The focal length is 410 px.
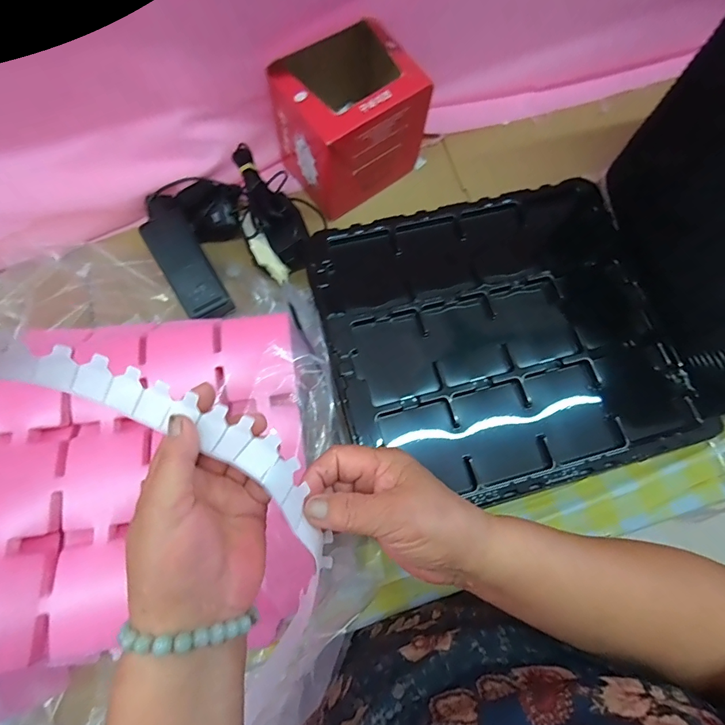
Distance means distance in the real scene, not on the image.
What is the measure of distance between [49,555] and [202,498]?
25.1 centimetres

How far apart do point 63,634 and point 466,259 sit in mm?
551

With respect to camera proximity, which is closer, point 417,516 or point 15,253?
point 417,516

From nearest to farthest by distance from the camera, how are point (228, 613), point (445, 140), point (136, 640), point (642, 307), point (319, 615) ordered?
point (136, 640), point (228, 613), point (319, 615), point (642, 307), point (445, 140)

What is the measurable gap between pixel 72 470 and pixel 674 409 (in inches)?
25.30

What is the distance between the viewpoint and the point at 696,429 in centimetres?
42.6

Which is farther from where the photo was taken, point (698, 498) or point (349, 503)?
point (698, 498)

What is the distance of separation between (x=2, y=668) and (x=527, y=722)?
1.344 ft

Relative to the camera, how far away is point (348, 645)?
16.42 inches

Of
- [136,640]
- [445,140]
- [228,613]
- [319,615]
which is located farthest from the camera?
[445,140]

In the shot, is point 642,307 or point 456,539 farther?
point 642,307

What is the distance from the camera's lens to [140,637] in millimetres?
199

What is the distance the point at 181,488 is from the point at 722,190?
1.911 ft

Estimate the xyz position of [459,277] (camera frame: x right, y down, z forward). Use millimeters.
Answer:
(114, -101, 487)

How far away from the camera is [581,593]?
0.25m

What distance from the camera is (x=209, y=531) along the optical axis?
0.740ft

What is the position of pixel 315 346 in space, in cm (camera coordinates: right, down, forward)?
(-5.4, -1.8, 46.6)

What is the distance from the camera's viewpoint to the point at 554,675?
0.26m

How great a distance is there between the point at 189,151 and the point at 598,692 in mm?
662

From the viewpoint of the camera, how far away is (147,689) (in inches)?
7.68

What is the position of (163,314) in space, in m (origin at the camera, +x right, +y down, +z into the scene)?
(-0.254, -0.061, 0.519)

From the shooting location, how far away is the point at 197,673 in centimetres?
20.5

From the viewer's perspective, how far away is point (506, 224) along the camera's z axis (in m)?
0.50
